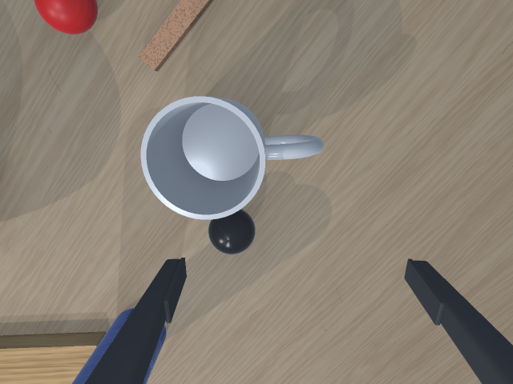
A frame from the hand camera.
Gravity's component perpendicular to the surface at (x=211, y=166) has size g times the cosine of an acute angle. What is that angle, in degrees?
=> 0°
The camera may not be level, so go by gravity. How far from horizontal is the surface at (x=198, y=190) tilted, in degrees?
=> 89°
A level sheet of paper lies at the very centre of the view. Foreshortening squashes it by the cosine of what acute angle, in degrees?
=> 17°
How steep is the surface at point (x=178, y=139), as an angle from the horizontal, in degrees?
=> 88°
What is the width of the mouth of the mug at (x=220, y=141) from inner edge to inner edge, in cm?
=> 6.9cm
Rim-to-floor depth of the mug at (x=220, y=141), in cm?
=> 8.0cm
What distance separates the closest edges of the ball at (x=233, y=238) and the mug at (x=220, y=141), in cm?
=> 1.6cm
